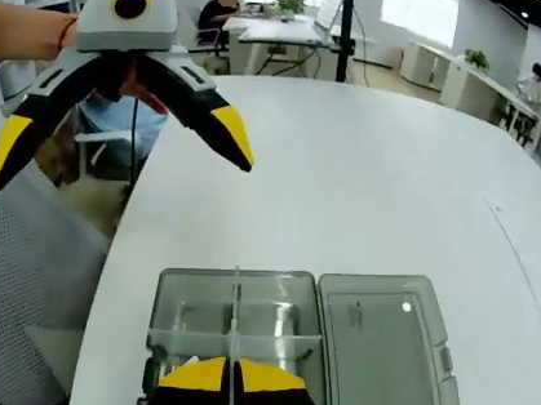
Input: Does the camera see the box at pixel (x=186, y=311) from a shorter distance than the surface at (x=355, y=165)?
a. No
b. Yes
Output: b.
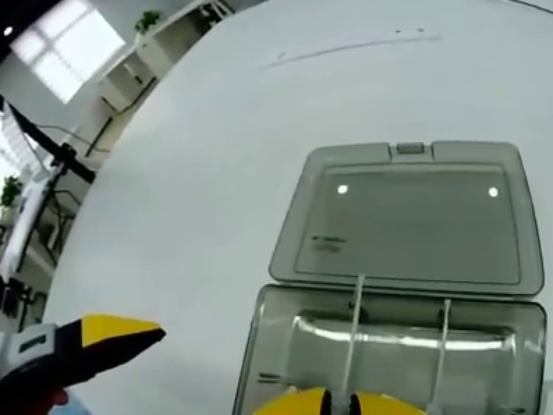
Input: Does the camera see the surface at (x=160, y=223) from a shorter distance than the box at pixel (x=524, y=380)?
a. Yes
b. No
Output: b.
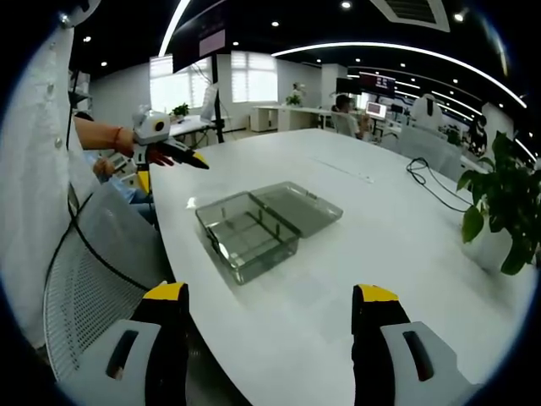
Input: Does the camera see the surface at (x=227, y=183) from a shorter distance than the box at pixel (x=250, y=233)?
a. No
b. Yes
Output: a.
